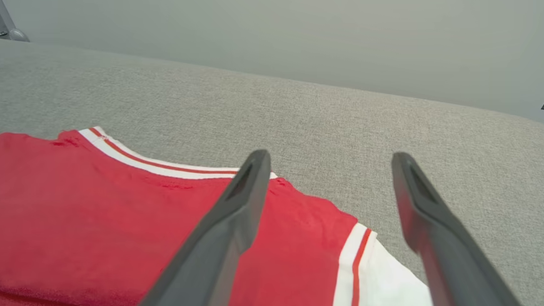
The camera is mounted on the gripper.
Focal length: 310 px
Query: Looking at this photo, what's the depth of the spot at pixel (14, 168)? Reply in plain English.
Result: The camera sees the spot at pixel (14, 168) at a depth of 24.7 cm.
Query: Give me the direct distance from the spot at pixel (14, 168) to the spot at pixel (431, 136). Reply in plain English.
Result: The estimated distance from the spot at pixel (431, 136) to the spot at pixel (14, 168) is 35.5 cm.
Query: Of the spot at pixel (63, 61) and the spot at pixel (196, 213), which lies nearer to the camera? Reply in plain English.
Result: Of the spot at pixel (63, 61) and the spot at pixel (196, 213), nearest the camera position is the spot at pixel (196, 213).
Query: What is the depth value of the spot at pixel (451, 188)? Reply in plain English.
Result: Along the camera's viewing axis, the spot at pixel (451, 188) is 24.5 cm out.
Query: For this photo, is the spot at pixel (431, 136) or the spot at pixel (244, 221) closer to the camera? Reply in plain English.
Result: Between the spot at pixel (431, 136) and the spot at pixel (244, 221), the one that comes first in depth is the spot at pixel (244, 221).
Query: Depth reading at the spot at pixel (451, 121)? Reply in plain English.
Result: The camera sees the spot at pixel (451, 121) at a depth of 32.8 cm.
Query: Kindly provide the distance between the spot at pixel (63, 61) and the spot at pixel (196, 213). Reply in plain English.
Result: The straight-line distance between the spot at pixel (63, 61) and the spot at pixel (196, 213) is 31.6 cm.
